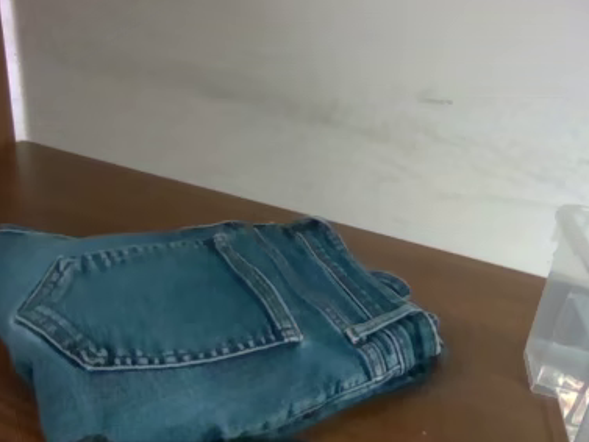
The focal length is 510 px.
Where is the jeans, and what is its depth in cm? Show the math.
Location: (197, 335)
Edges: (1, 338), (435, 329)
Apparent size = √((435 − 1)² + (338 − 329)²) = 434 px
True size ≈ 28.0 cm
Distance from the camera = focal length × true size ÷ apparent size = 510 × 28.0 ÷ 434 = 32.9 cm
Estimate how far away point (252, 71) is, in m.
0.582
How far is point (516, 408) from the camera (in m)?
0.396
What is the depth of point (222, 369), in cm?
29.7
